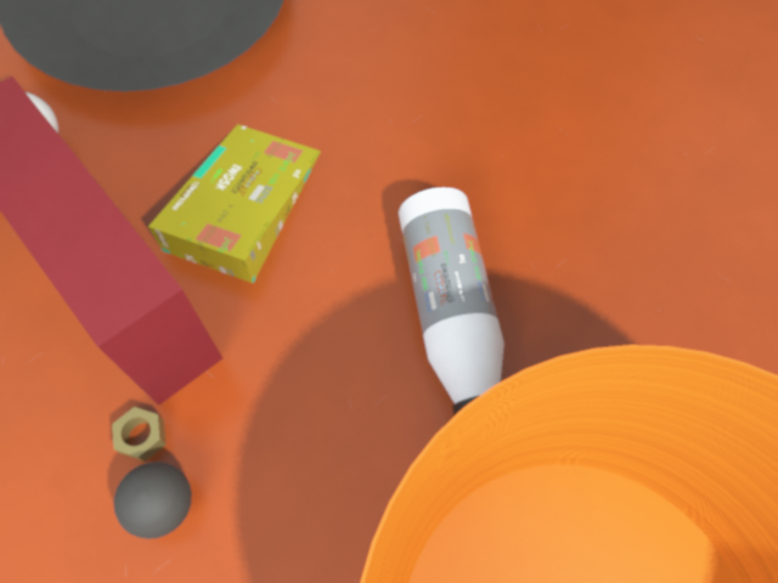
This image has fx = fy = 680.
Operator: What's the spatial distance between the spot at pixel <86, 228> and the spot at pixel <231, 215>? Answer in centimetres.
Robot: 10.9
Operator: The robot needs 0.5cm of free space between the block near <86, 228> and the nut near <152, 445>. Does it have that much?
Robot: yes
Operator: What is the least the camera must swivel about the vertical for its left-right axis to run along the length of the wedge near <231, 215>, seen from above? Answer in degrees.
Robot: 69
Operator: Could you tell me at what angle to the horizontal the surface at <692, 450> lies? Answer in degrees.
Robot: 81
